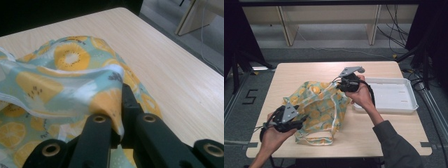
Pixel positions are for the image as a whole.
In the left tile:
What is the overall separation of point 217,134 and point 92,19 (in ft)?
1.403

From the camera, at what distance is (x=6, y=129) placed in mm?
225

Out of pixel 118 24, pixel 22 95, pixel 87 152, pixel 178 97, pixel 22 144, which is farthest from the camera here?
pixel 118 24

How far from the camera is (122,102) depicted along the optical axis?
8.9cm

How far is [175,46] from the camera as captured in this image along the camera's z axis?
0.434 m

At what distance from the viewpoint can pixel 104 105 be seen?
81 millimetres

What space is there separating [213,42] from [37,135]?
189.2cm

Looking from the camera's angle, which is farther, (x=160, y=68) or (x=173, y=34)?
(x=173, y=34)

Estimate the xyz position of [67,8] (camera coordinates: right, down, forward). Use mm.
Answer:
(-171, -289, 569)

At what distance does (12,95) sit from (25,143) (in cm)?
13.4

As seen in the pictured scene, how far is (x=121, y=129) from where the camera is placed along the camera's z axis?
0.079 m

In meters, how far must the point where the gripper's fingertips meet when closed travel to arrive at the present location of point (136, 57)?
0.289

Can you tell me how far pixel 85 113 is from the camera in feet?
0.282

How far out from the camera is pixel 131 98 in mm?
91

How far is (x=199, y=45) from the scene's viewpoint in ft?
5.200

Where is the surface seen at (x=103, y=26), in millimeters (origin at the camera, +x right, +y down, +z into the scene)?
(-25, -172, 456)

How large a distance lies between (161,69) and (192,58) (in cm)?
10.3

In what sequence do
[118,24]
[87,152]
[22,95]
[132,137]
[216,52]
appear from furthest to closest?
[216,52]
[118,24]
[22,95]
[132,137]
[87,152]

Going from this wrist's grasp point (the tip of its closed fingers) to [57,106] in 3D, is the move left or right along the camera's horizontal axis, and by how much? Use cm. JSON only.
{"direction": "left", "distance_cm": 3.5}

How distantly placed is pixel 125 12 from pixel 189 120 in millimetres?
402

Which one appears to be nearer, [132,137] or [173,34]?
[132,137]

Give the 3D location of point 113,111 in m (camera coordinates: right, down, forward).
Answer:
(0.001, 0.014, 0.081)

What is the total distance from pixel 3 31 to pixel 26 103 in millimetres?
522

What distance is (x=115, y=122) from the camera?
78 millimetres

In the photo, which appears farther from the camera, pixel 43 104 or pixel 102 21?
pixel 102 21

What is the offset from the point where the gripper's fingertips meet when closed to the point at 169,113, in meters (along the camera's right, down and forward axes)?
(0.109, 0.049, 0.184)

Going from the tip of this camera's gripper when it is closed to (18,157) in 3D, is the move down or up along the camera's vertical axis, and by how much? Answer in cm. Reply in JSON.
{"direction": "down", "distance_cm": 9.8}
